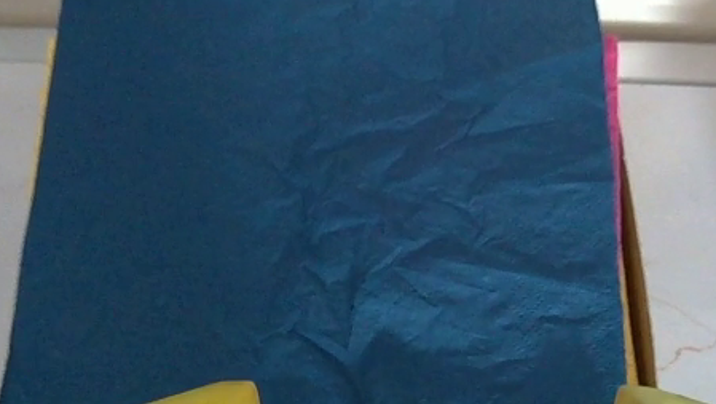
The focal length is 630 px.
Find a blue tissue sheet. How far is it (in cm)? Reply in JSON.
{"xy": [334, 197], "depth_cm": 21.3}
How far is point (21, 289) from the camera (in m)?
0.205
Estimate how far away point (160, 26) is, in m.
0.231
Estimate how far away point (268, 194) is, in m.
0.214
